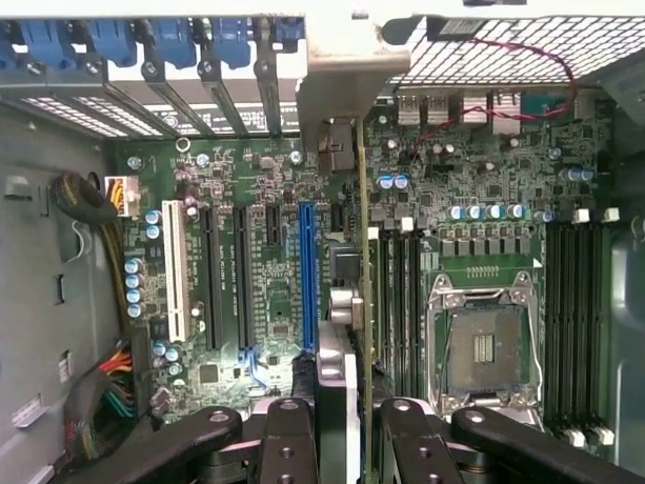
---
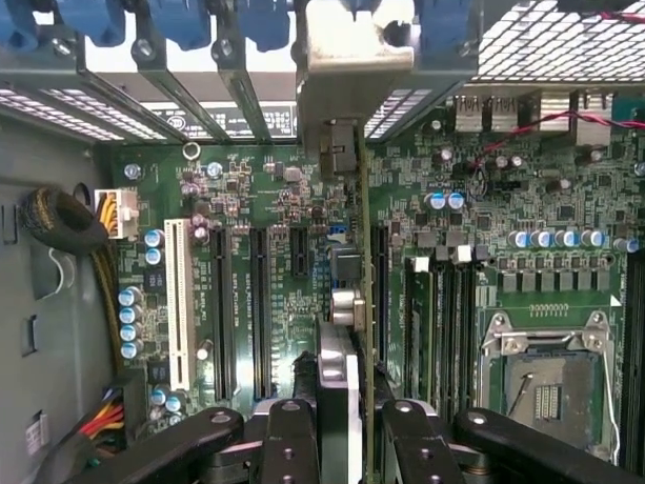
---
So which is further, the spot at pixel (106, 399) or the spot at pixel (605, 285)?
The spot at pixel (605, 285).

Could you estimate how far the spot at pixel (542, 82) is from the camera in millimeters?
182 mm.

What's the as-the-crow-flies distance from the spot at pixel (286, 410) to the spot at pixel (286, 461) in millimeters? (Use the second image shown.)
23 mm.

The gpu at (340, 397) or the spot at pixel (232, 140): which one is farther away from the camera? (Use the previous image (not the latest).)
The spot at pixel (232, 140).

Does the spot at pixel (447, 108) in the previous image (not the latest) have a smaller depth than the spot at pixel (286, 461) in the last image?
No.

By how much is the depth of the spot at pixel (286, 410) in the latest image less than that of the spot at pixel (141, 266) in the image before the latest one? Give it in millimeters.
151 mm.

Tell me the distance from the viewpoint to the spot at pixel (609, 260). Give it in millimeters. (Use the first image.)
282 mm.

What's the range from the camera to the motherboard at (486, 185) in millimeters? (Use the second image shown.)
206 mm.

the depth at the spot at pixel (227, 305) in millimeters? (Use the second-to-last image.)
263 mm.

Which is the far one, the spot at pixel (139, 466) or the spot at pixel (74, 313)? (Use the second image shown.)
The spot at pixel (74, 313).

